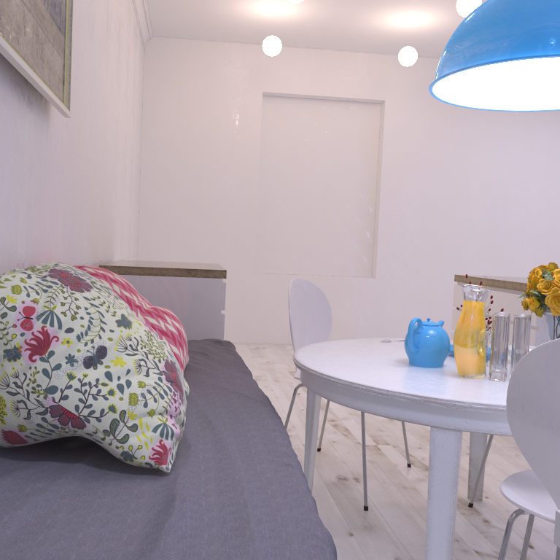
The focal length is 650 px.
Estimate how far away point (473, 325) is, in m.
1.806
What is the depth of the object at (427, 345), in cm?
201.3
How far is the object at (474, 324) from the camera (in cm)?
205.5
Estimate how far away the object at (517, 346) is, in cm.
184.1
